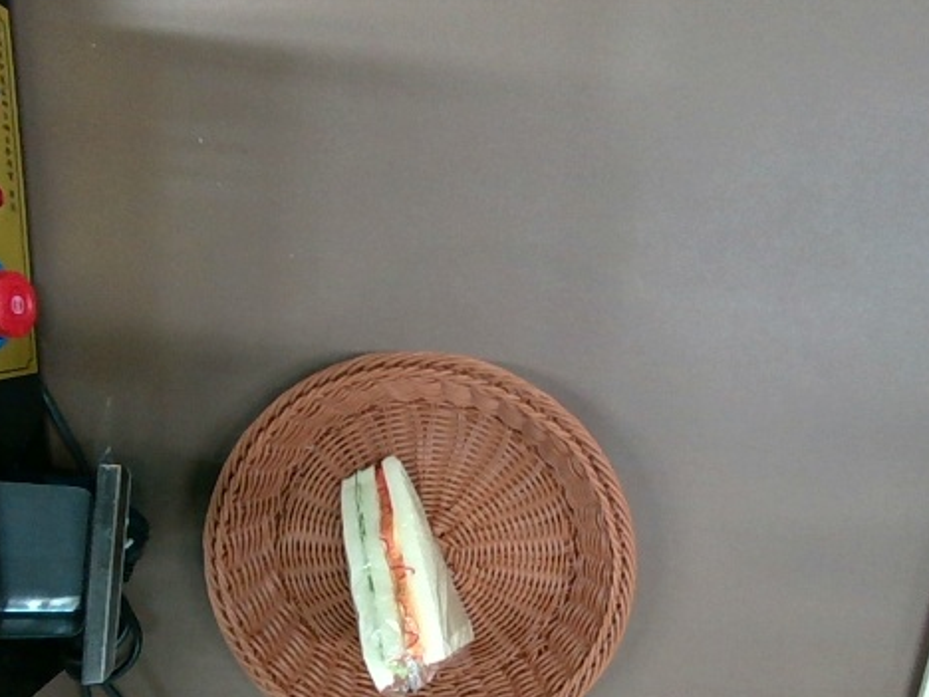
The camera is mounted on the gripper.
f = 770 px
If the robot must push one through a tight opening, which is the riskier choice, the round reddish-brown wicker basket near (517, 485) or the sandwich?
[a] the sandwich [b] the round reddish-brown wicker basket
[b]
Which of the round reddish-brown wicker basket near (517, 485) or the sandwich would throw a shadow covering more area if both stood equally far from a single light?
[a] the sandwich [b] the round reddish-brown wicker basket
[b]
